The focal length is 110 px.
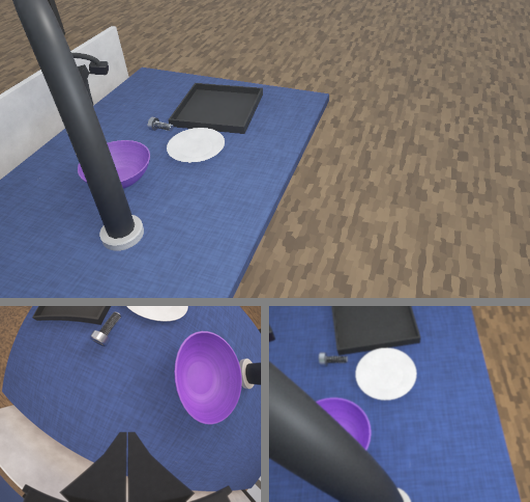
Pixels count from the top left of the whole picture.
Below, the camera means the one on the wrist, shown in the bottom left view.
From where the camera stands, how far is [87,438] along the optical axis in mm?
240

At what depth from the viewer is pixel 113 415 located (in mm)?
229

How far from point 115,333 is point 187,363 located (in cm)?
16.2

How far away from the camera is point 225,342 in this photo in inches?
5.66

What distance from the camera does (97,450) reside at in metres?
0.245

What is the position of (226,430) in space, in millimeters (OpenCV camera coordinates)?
(280, 79, 237)

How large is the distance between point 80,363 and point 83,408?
0.097 meters

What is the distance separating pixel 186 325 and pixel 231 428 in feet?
1.013

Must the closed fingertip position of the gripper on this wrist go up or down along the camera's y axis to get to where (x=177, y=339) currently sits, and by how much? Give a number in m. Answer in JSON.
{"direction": "up", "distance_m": 0.170}

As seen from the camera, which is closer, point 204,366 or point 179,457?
point 204,366

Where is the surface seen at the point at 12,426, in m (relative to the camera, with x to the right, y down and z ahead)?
(-0.415, 0.078, 0.233)

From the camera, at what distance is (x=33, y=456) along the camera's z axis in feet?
0.702

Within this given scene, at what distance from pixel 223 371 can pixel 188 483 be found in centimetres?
34.3

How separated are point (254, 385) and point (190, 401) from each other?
1.024 feet

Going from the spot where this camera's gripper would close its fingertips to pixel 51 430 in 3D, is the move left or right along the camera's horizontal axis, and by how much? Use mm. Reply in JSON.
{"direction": "left", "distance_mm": 202}

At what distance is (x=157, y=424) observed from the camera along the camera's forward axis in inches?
9.14

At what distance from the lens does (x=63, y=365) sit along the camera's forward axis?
0.211 metres

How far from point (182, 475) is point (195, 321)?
0.411m

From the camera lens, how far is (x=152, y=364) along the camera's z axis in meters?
0.211

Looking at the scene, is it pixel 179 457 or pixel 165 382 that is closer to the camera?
pixel 165 382

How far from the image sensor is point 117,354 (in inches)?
8.19

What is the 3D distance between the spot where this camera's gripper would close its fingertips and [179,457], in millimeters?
220

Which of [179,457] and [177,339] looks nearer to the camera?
[177,339]

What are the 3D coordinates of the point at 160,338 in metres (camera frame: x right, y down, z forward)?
(0.062, -0.134, 0.201)

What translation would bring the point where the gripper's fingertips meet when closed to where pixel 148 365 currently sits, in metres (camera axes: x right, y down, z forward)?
(0.039, -0.110, 0.109)
